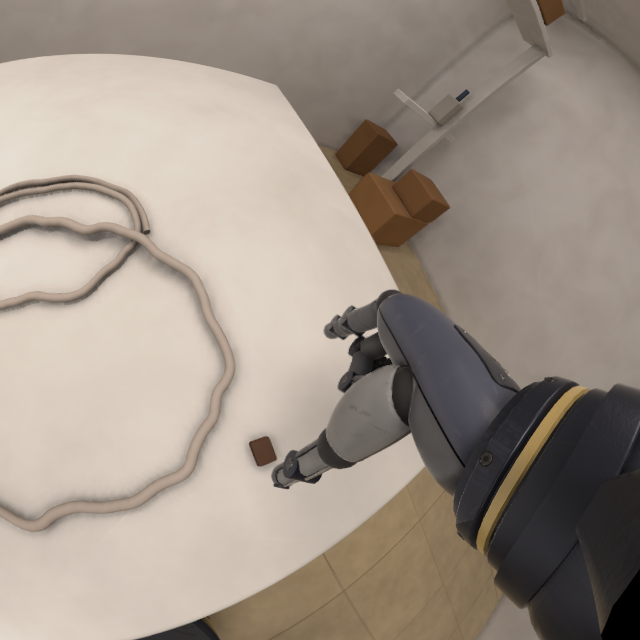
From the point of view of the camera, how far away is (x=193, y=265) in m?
0.329

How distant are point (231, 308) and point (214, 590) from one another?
0.334m

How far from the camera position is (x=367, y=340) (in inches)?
6.92

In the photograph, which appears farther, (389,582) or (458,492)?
(389,582)

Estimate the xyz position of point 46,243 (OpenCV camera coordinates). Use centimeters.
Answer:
(-33.1, -9.3, 21.3)

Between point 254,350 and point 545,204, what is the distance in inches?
88.16

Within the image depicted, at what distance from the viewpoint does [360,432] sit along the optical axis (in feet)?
0.324

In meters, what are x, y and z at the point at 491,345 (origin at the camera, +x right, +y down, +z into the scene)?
(1.393, 0.207, 1.972)

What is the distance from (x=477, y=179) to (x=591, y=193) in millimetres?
953

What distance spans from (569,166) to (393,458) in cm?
230.0

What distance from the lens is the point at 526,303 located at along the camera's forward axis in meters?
1.709

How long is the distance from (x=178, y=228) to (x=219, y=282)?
0.101m

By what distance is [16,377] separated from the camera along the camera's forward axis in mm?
153

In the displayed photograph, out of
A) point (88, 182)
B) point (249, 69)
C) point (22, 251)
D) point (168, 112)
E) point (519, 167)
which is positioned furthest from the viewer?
point (519, 167)

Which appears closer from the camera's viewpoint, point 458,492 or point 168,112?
point 458,492

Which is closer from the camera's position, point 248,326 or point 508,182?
point 248,326

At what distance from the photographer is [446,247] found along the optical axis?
2160mm

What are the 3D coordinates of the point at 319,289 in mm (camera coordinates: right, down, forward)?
(-1, -48, 439)

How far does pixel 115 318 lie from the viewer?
246 mm

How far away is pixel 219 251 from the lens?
360 mm

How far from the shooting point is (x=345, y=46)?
4.457ft

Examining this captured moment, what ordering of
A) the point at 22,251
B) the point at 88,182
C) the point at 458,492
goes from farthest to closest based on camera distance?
the point at 88,182, the point at 22,251, the point at 458,492

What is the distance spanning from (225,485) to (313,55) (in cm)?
238.8
